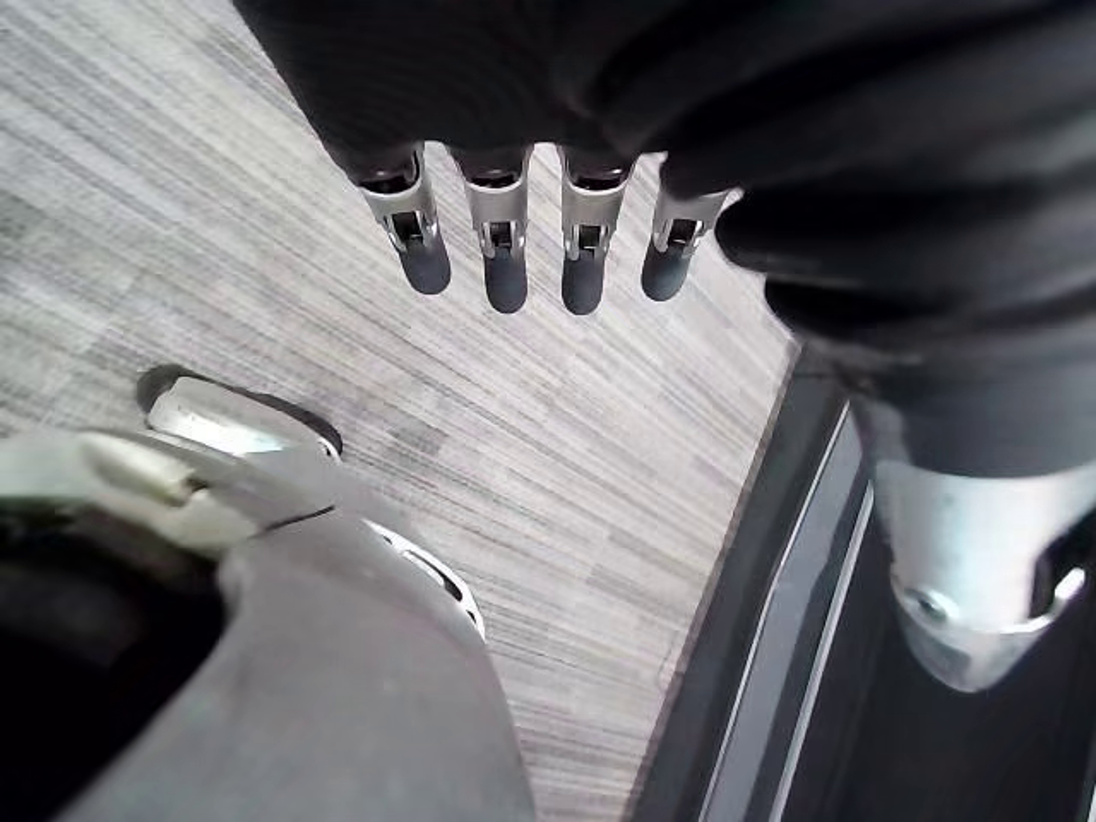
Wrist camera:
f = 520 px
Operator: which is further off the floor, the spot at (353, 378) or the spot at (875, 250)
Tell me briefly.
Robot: The spot at (875, 250) is higher.
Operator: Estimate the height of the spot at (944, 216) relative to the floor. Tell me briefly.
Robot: It's 59.6 centimeters up.
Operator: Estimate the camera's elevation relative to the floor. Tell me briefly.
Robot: The camera is at 62.0 centimeters.
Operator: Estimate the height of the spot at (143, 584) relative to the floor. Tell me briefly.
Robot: Its height is 45.6 centimeters.
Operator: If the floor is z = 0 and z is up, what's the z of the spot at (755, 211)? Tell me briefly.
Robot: It's 57.3 centimeters up.
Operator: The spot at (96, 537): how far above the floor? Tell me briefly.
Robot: Its height is 44.6 centimeters.
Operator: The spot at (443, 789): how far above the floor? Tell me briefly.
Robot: Its height is 51.4 centimeters.
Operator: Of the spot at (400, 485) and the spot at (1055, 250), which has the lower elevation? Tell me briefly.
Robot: The spot at (400, 485) is lower.
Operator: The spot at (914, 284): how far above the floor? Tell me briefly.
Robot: It's 59.2 centimeters up.
